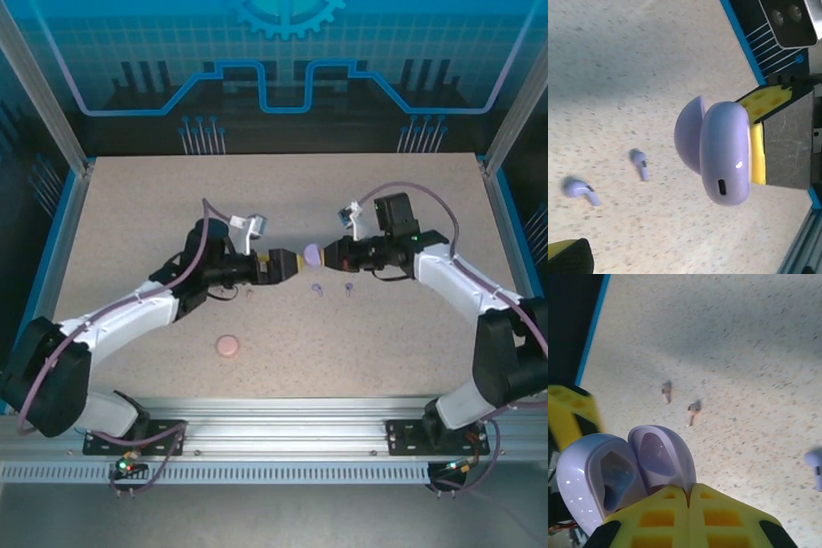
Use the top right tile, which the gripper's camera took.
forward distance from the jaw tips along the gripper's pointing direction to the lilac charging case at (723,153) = 4 cm
